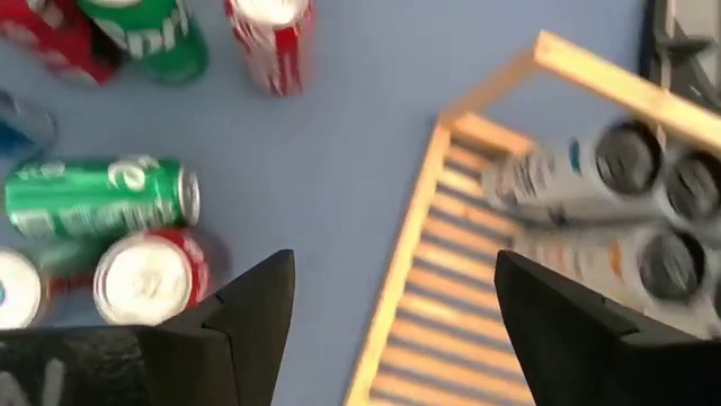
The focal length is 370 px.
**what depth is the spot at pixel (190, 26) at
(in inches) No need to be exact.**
11 inches

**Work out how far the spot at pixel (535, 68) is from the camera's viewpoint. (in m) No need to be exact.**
0.24 meters

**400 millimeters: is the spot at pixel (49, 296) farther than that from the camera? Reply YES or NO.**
NO

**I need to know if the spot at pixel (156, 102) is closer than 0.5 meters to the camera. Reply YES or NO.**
YES

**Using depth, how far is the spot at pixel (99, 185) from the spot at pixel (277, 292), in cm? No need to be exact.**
25 centimeters

